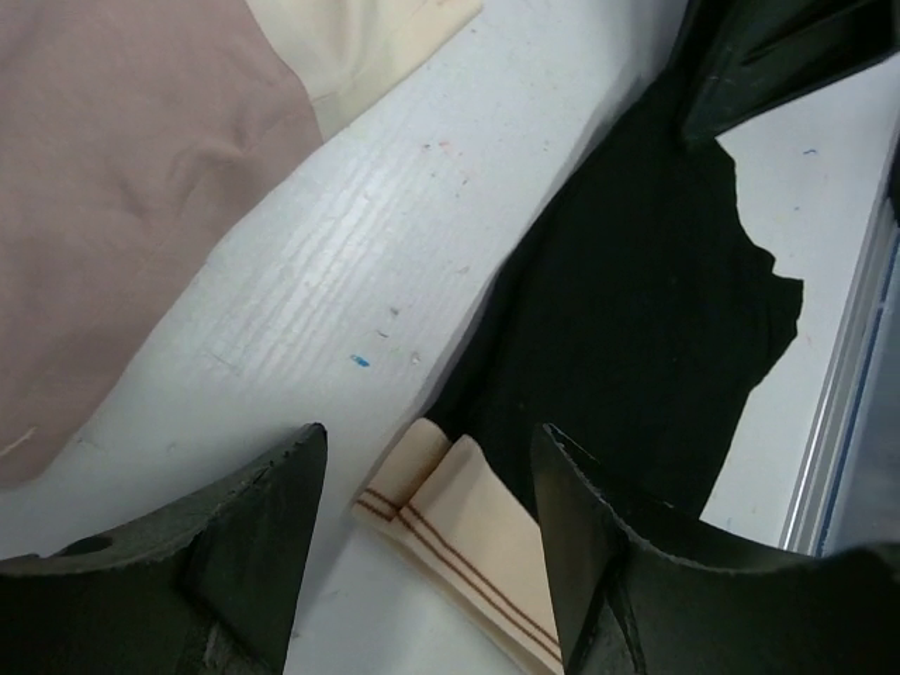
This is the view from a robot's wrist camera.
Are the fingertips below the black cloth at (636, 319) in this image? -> Yes.
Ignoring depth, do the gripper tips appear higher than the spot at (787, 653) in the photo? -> Yes.
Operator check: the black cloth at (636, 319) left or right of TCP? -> It's right for the black cloth at (636, 319).
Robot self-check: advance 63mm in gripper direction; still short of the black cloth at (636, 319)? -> Yes.
